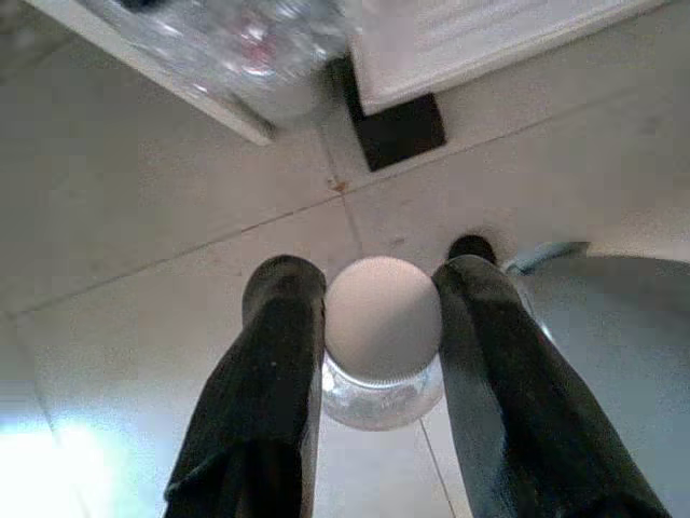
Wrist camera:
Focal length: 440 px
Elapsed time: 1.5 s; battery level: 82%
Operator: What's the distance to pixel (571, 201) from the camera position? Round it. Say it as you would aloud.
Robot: Fifty-nine centimetres
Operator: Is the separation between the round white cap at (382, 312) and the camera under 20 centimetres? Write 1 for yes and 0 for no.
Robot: 1
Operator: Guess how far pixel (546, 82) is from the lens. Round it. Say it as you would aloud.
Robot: Fifty-eight centimetres
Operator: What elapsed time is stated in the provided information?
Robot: 1.5 s
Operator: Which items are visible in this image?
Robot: The image shows two dark gripper fingers, a clear container with a white lid, a box of clear plastic items, a white tray-like object, a black object and a large grey rounded surface on a tiled floor.
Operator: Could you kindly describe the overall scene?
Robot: The view looks down past two dark gripper fingers towards a pale tiled floor. A clear object with a round white top sits between the fingers, while clear plastic items and a white tray-like object appear at the top. A large grey rounded surface occupies the right side, and bright light reflects off the floor at the lower left.
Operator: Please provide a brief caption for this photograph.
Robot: Gripper holding a white-lidded clear container
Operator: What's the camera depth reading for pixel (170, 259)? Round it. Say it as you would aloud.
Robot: Sixty-eight centimetres
